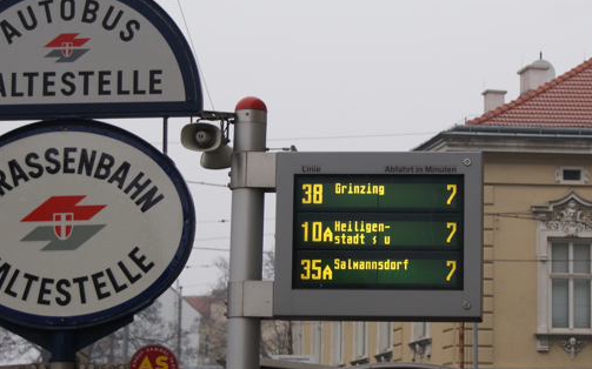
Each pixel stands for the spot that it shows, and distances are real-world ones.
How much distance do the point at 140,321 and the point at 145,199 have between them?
5351 centimetres

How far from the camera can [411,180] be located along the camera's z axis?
535cm

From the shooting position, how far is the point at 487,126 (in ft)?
92.6

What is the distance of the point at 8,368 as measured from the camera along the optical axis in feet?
11.9

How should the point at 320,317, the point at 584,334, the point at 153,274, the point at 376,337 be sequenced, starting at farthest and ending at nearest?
the point at 376,337 → the point at 584,334 → the point at 320,317 → the point at 153,274

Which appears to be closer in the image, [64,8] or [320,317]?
[64,8]

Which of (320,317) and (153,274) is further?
(320,317)

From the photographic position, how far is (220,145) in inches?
203

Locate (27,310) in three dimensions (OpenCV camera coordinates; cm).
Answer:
(-85, 40, 334)

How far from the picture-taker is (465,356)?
2717 centimetres

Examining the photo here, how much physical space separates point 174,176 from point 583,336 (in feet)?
84.1

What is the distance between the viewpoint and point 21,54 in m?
3.71

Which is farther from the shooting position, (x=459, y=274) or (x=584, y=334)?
(x=584, y=334)

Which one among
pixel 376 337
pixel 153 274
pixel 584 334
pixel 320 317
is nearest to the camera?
pixel 153 274

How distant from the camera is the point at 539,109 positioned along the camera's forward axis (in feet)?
97.6

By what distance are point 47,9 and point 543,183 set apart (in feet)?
83.8

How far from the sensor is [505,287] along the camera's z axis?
2776 centimetres

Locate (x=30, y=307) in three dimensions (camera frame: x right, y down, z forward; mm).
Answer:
(-845, 391, 3341)

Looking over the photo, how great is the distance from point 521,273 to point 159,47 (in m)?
25.3

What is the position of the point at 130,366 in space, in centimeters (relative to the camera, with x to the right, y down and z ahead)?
(-58, 63, 366)

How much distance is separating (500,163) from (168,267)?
25.6 meters

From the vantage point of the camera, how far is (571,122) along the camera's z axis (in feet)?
95.5

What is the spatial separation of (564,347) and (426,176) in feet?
76.8
